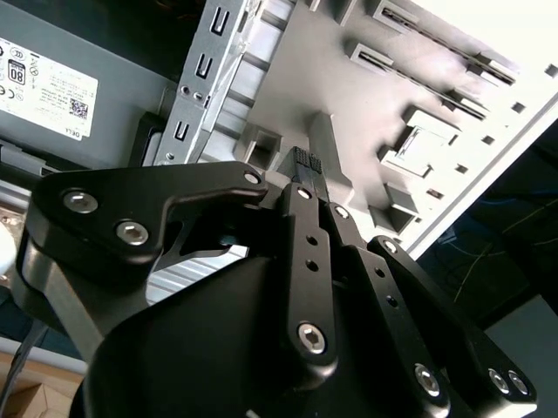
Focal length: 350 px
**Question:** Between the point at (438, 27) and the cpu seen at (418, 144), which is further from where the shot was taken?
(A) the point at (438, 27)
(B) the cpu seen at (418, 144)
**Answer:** (B)

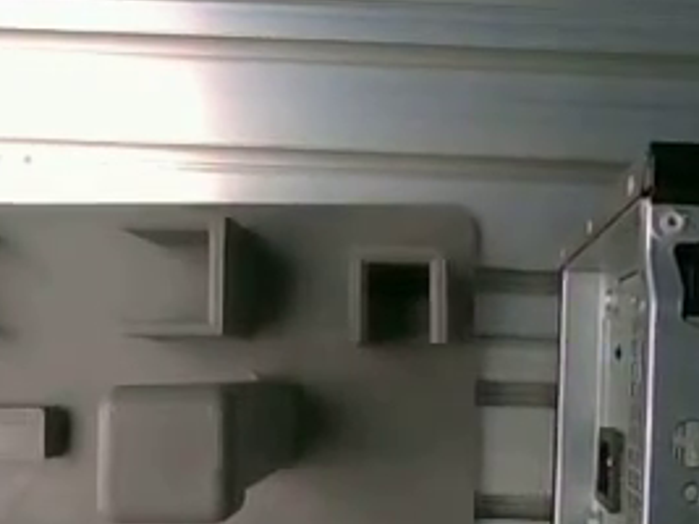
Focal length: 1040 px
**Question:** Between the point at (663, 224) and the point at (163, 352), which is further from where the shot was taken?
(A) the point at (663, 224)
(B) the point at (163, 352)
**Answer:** (B)

